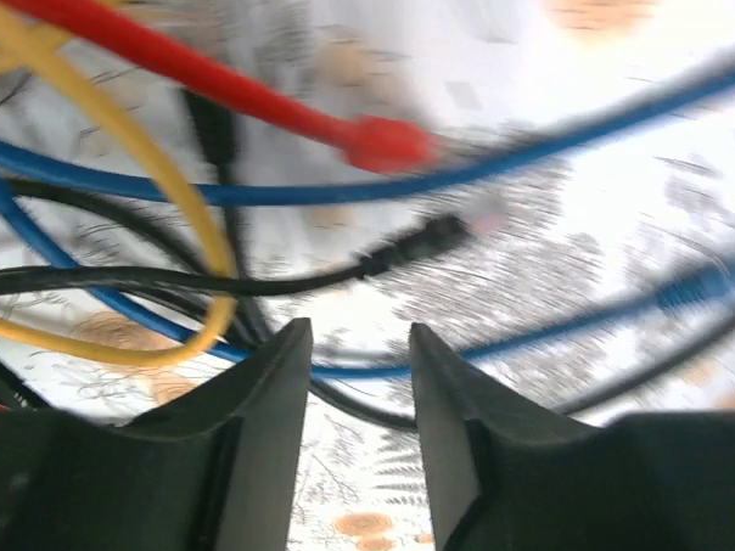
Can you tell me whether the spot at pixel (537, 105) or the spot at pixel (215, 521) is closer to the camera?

the spot at pixel (215, 521)

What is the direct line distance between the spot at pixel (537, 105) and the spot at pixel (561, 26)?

2.1 cm

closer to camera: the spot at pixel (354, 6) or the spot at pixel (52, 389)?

the spot at pixel (354, 6)

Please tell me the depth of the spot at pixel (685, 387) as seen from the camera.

23.5 cm

